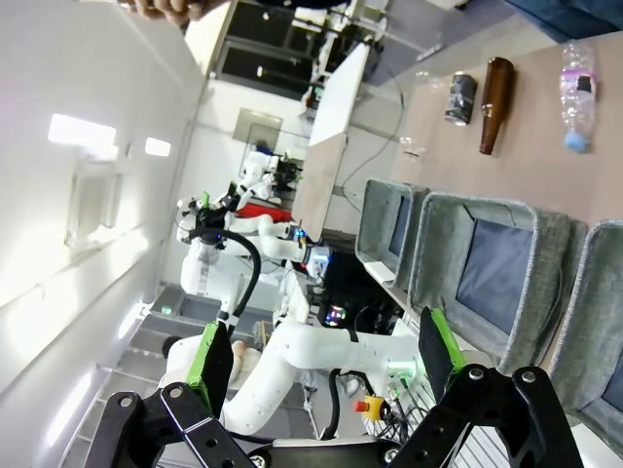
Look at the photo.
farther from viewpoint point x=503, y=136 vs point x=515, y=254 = point x=503, y=136
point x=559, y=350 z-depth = 288mm
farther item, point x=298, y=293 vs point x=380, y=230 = point x=298, y=293
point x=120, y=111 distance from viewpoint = 2904mm
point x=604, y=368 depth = 284mm
